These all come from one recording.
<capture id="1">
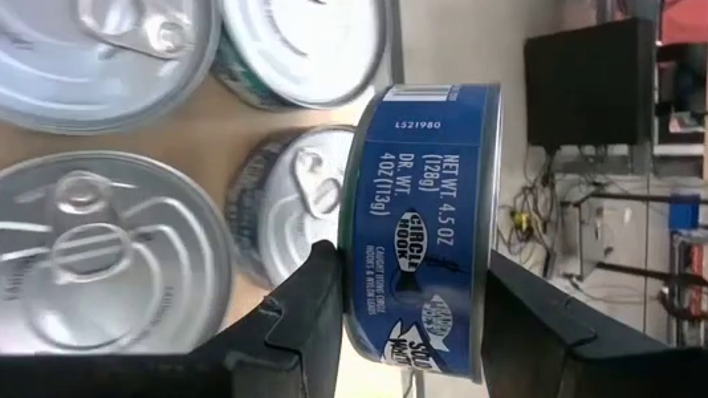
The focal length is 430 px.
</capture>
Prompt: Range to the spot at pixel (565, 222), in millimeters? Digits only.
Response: 2736

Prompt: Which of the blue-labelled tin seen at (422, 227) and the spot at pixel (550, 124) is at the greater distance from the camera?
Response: spot at pixel (550, 124)

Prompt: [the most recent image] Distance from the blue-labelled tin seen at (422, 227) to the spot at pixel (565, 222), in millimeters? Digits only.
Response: 2974

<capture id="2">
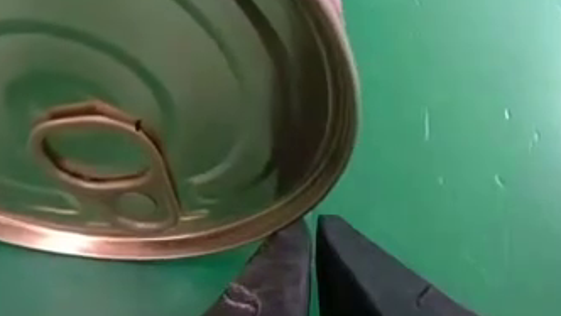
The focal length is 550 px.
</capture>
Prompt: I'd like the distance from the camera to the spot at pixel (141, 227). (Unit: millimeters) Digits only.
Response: 107

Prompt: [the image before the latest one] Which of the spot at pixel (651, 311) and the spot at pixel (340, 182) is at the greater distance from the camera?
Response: spot at pixel (651, 311)

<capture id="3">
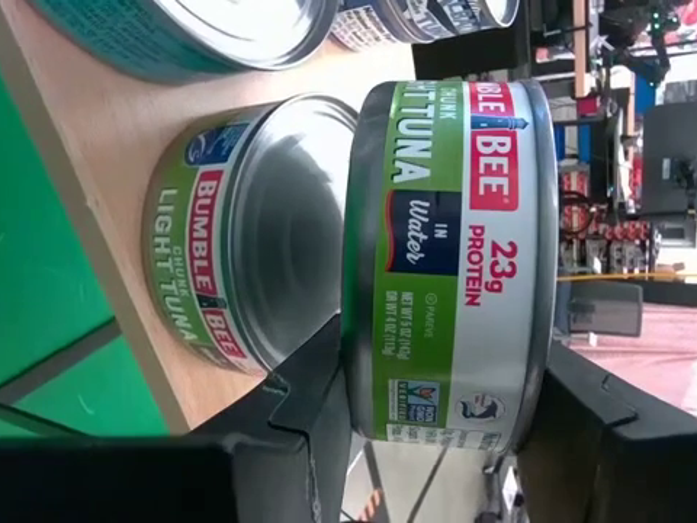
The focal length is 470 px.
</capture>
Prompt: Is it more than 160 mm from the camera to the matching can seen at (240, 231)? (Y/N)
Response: N

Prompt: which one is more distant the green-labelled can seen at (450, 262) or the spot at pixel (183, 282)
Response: spot at pixel (183, 282)

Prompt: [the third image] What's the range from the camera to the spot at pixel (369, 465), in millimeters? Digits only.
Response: 2308

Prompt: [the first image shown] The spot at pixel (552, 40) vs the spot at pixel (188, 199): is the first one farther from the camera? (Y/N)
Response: Y

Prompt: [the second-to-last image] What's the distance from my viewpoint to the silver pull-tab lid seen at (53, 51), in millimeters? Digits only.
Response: 74

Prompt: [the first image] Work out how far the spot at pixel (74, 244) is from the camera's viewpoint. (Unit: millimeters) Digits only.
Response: 127

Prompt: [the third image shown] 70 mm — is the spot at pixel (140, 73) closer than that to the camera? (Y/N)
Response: N

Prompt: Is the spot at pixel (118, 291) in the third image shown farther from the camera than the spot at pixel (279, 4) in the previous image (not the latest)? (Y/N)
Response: Y

